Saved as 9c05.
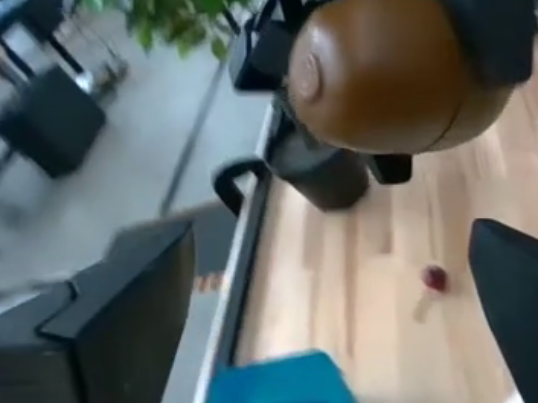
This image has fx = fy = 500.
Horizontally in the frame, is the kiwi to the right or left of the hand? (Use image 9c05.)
Right.
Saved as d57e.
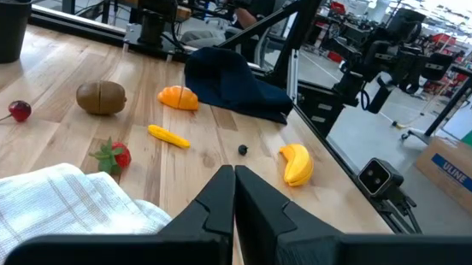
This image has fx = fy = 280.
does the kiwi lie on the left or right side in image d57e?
Left.
